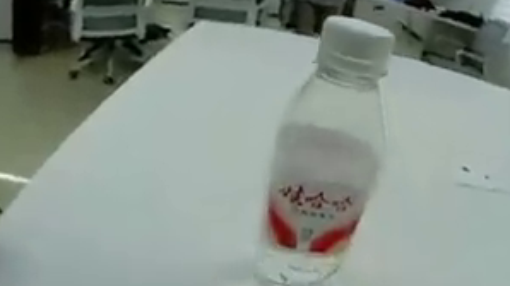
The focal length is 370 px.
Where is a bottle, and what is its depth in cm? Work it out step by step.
Location: (329, 154)
Edge pixels: (275, 158), (378, 176)
Span in the image = √((378 − 275)² + (176 − 158)²) = 105 px
Actual span ≈ 4.9 cm
Distance = focal length × actual span / span in the image = 370 × 4.9 / 105 = 17.3 cm
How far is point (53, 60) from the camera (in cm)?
251.4
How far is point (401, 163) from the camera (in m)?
0.44
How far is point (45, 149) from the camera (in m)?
1.55
